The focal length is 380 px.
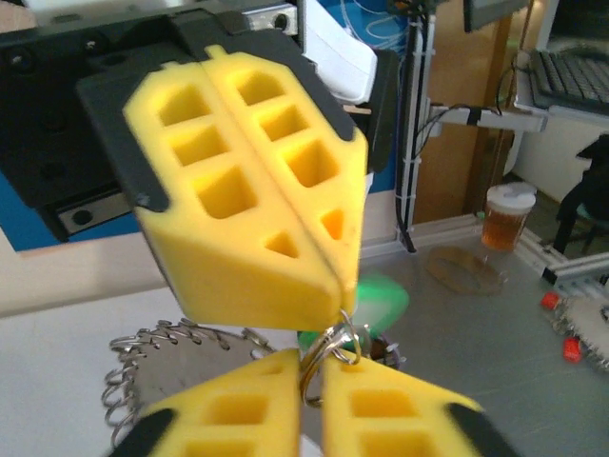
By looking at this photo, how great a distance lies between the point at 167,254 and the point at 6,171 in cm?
6.1

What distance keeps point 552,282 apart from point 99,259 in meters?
0.906

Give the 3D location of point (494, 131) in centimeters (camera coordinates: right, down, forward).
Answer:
(51.5, -26.1, 101.1)

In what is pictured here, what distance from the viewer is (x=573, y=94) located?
17.51 inches

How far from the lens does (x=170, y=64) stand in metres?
0.085

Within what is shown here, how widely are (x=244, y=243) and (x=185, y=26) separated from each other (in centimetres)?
6.0

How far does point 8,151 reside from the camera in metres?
0.092

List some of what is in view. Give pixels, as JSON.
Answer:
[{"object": "small metal split ring", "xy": [312, 364]}]

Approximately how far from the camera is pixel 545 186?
7.732 ft

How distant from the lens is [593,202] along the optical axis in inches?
60.54

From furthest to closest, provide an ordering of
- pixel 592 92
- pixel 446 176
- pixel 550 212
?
pixel 550 212, pixel 446 176, pixel 592 92

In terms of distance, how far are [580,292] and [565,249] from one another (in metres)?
1.279

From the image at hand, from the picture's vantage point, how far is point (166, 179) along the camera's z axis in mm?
69

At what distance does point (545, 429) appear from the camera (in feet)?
1.652

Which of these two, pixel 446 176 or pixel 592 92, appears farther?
pixel 446 176

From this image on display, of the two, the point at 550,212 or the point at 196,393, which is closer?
the point at 196,393

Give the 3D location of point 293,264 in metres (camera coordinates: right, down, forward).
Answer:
(-0.002, 0.006, 0.067)

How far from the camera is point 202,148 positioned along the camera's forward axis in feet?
0.256
